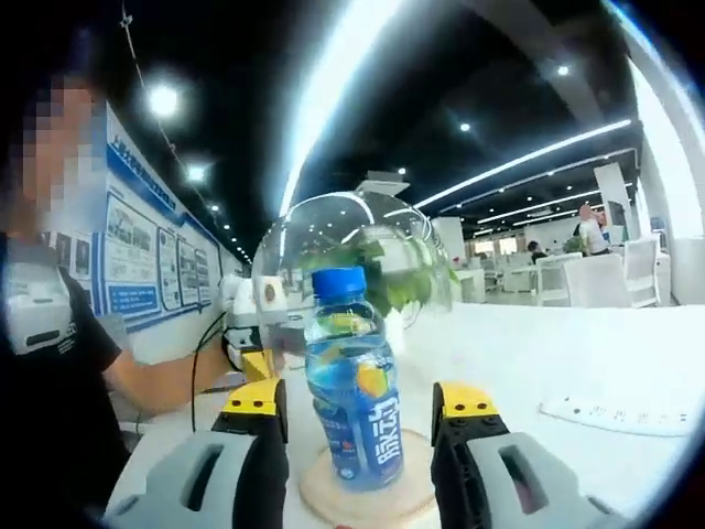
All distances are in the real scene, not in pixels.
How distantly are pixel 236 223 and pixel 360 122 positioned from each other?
3696 millimetres

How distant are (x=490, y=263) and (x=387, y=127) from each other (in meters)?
4.00

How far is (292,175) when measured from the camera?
10.901ft

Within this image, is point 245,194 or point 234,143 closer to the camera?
point 234,143

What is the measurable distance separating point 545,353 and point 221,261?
6.47 m

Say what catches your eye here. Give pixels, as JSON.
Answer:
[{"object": "clear glass dome cover", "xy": [350, 260]}]

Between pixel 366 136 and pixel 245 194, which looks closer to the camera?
pixel 366 136

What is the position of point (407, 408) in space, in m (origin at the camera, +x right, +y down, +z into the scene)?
(0.071, 0.217, 0.318)

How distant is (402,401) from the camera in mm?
340

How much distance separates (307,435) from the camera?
26.4 centimetres

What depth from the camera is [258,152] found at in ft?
8.66

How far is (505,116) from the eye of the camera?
2.09 m

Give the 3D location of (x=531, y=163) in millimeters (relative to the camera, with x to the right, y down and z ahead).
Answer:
(3062, -1944, 3048)

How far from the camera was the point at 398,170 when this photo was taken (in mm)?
3648

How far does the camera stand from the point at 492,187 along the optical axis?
4125mm

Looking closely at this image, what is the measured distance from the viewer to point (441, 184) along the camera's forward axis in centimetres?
412.5

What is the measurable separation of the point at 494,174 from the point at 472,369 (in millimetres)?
4400

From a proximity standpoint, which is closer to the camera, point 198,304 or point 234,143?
point 234,143
